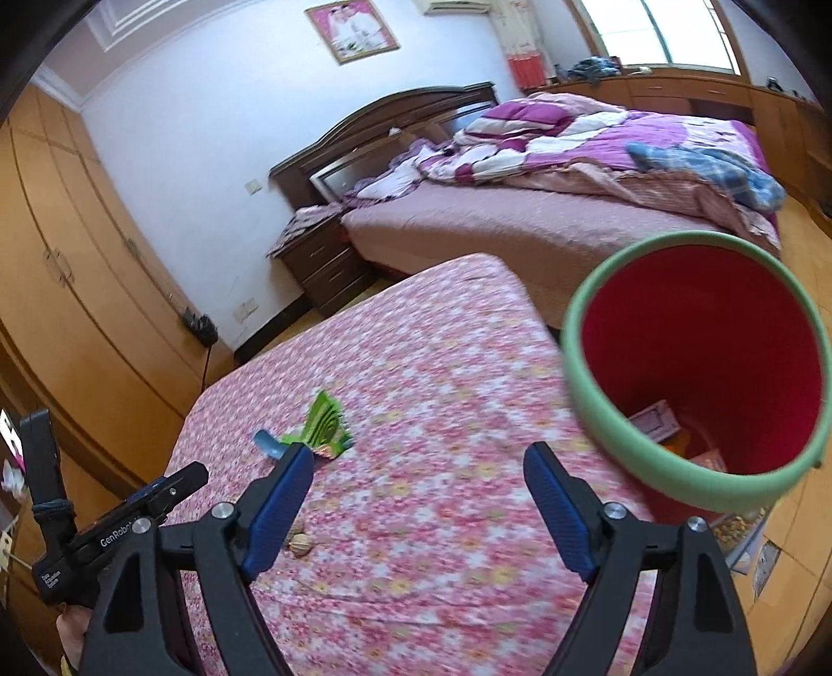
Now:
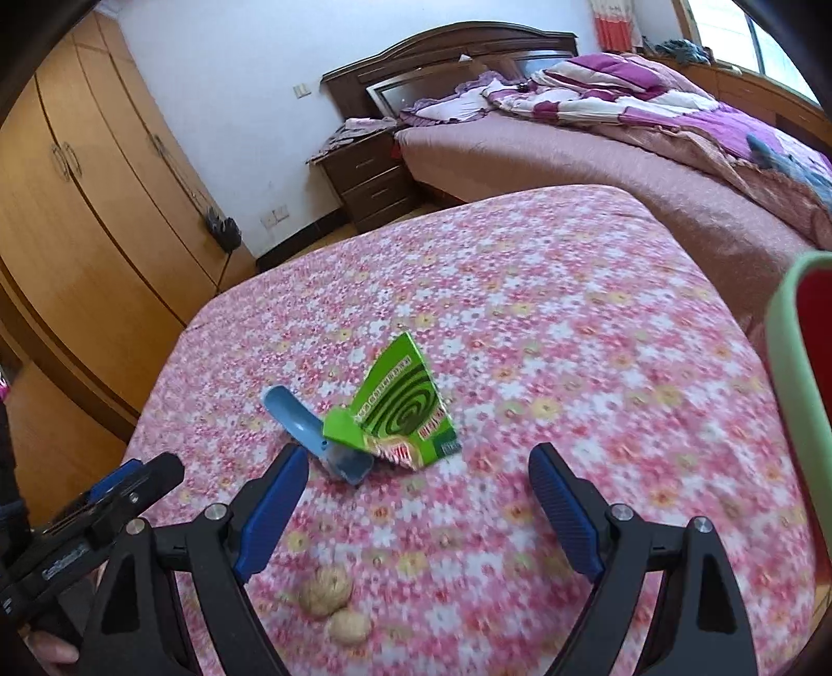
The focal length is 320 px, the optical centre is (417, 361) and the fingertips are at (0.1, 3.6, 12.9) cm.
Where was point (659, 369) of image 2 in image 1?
[463, 379]
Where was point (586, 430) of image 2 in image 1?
[414, 422]
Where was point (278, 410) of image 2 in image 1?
[263, 443]
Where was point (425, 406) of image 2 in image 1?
[335, 425]
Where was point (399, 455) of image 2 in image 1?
[325, 453]
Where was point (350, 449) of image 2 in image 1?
[312, 451]
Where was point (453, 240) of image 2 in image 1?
[360, 326]
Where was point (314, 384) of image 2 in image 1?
[283, 429]
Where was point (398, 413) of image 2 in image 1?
[323, 433]
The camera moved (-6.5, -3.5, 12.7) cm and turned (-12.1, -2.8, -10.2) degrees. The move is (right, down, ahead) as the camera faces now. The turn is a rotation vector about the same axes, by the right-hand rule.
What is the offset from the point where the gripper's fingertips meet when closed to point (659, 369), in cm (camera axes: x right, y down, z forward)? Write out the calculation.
Same point in image 1: (463, 379)
Lens distortion: too large to triangulate
Depth by eye ≈ 12.0 cm
Right of the camera ≈ 11.5 cm
Down from the camera ≈ 0.4 cm
Offset = (right, down, depth) - fingertips = (11.5, 0.4, 12.0) - (0.1, 3.6, 12.9) = (11.4, -3.2, -0.9) cm
If I closed now, would that point be between the fingertips? no
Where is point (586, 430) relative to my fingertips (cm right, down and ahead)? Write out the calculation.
Same point in image 1: (414, 422)
Lens distortion: too large to triangulate
Depth by eye ≈ 12.0 cm
Right of the camera ≈ 7.2 cm
Down from the camera ≈ 2.9 cm
Offset = (right, down, depth) - fingertips = (7.2, 2.9, 12.0) - (0.1, 3.6, 12.9) = (7.1, -0.7, -0.9) cm
If I closed now, would that point be between the fingertips? no
